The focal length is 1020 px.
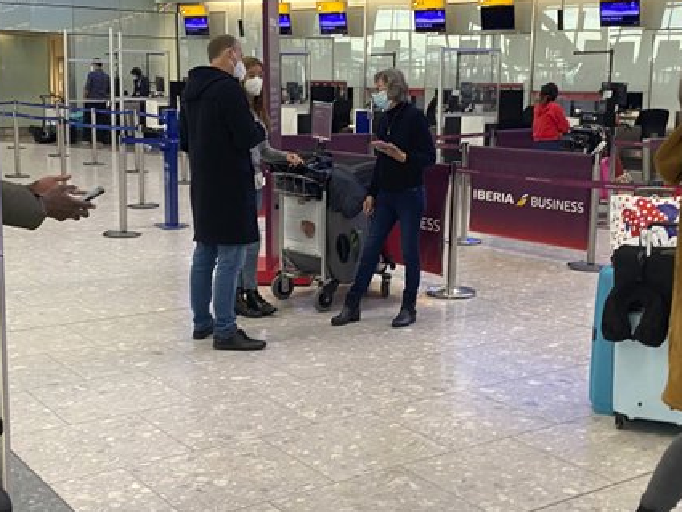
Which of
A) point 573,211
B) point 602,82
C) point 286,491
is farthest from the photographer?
point 602,82

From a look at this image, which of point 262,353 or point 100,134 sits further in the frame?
point 100,134

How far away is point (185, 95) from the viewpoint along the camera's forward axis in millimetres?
5560

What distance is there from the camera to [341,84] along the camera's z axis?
16.4m

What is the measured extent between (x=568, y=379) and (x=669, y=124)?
390 inches

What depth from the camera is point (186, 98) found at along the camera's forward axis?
18.4ft

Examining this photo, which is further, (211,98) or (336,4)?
(336,4)

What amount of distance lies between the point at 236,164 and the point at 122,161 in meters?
4.63

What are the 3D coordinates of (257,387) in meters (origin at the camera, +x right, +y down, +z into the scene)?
(-0.40, 0.64, 4.95)

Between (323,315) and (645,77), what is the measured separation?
975cm

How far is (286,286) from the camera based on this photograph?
6.95 m

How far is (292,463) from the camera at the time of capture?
13.1ft

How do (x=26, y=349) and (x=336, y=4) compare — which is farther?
(x=336, y=4)

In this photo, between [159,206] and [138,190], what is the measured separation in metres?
1.32

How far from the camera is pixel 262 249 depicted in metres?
8.76

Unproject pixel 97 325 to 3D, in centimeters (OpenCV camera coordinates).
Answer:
(-147, 42, 616)

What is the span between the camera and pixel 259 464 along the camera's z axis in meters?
3.96

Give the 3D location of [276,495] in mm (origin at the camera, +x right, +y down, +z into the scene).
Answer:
(-231, 861, 3674)

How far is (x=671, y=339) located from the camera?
111 inches

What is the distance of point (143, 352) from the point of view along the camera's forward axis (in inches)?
219

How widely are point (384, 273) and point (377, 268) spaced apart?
0.07 metres

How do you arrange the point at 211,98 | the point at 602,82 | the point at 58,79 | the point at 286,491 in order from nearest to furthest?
1. the point at 286,491
2. the point at 211,98
3. the point at 602,82
4. the point at 58,79

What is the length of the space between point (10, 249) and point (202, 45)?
44.8 feet
